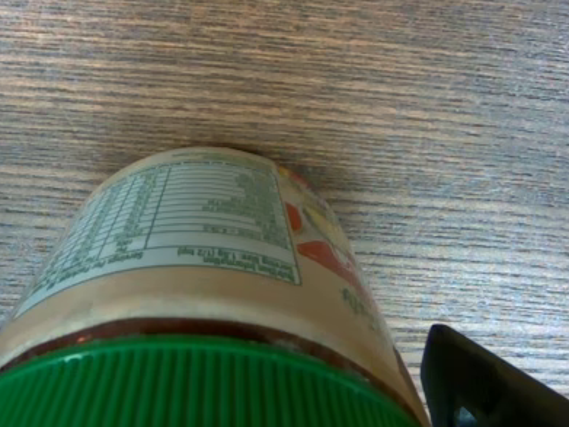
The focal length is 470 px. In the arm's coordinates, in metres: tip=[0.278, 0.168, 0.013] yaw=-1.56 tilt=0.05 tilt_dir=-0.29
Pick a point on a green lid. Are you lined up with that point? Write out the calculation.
Green lid: at (153, 385)
Spot straight below the gripper: (226, 274)
Gap right in the picture ~ -0.009 m
Gap up in the picture ~ 0.026 m, after correcting for the viewing angle (in raw pixels, the point is below the landing spot)
Picture right, in the arm's axes = (cos(yaw), sin(yaw)) = (cos(-1.56), sin(-1.56)) = (0.011, -1.000)
Picture up, in the arm's axes = (-sin(yaw), cos(yaw)) = (1.000, 0.011)
Move = gap right * picture right + gap up * picture up = -0.009 * (0.011, -1.000) + 0.026 * (1.000, 0.011) = (0.026, 0.009) m
Target = tip + move = (0.278, 0.168) + (0.026, 0.009) = (0.304, 0.177) m
Distance to move = sqrt(0.026**2 + 0.009**2) = 0.028 m
Lined up (within 0.02 m)? 0.028 >= 0.02, so no
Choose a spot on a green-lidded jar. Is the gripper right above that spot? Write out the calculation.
Green-lidded jar: at (195, 327)
Spot straight below the gripper: (226, 274)
Gap right in the picture ~ -0.004 m
Gap up in the picture ~ 0.028 m, after correcting for the viewing angle (in raw pixels, the point is below the landing spot)
Picture right, in the arm's axes = (cos(yaw), sin(yaw)) = (cos(-1.56), sin(-1.56)) = (0.011, -1.000)
Picture up, in the arm's axes = (-sin(yaw), cos(yaw)) = (1.000, 0.011)
Move = gap right * picture right + gap up * picture up = -0.004 * (0.011, -1.000) + 0.028 * (1.000, 0.011) = (0.028, 0.004) m
Target = tip + move = (0.278, 0.168) + (0.028, 0.004) = (0.306, 0.172) m
Distance to move = sqrt(0.028**2 + 0.004**2) = 0.028 m
Lined up (within 0.02 m)? 0.028 >= 0.02, so no
